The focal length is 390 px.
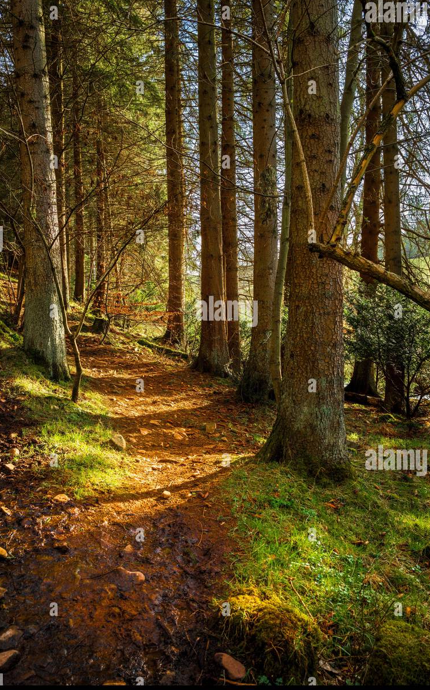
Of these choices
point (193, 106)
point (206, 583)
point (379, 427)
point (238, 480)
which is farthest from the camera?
point (193, 106)

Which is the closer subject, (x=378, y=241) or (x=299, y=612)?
(x=299, y=612)

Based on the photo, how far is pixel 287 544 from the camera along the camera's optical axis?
293 centimetres

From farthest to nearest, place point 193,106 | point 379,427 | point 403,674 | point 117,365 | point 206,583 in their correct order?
point 193,106 → point 117,365 → point 379,427 → point 206,583 → point 403,674

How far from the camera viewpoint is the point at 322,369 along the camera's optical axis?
3.80 meters

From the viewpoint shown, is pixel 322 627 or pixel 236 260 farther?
pixel 236 260

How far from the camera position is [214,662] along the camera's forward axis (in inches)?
80.5

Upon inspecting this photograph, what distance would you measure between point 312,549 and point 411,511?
1.52 metres

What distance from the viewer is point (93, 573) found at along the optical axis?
2.46 m

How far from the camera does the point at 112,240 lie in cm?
793

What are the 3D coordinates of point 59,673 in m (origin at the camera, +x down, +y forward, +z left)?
(1.54, 1.87, 0.72)

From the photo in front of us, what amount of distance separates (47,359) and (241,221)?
309 inches

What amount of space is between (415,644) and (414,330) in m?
5.33

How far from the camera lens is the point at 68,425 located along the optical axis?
4.21 m

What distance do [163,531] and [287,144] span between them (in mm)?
4083

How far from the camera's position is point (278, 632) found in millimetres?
2137

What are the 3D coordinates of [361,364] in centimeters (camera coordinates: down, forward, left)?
(44, 874, -333)

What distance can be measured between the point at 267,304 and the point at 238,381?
6.96ft

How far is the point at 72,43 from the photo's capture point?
5.96 m

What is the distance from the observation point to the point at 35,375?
491cm

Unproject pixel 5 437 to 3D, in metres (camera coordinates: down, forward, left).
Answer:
(0.85, 3.65, 1.92)

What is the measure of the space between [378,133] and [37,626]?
338 centimetres

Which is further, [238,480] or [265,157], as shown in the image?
[265,157]
